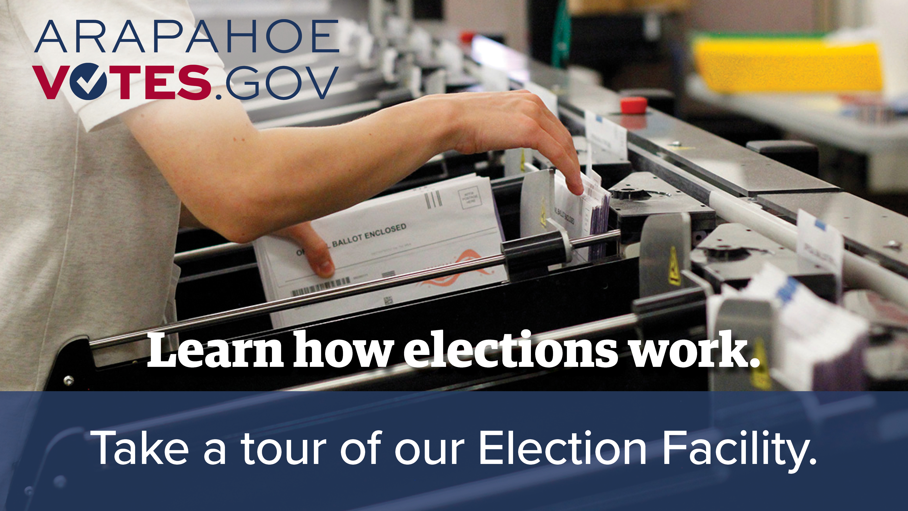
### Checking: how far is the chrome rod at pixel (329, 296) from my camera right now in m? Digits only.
1.069

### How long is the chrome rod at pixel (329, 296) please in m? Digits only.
0.450

